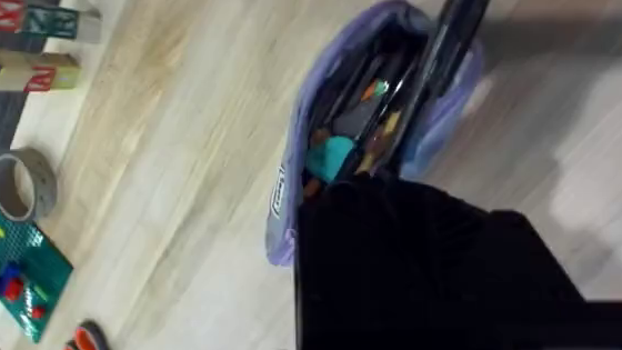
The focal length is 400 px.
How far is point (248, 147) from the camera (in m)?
0.389
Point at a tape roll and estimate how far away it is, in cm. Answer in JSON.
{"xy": [27, 159], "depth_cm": 49.8}
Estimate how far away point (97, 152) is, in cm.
47.6
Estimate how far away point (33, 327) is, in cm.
57.1
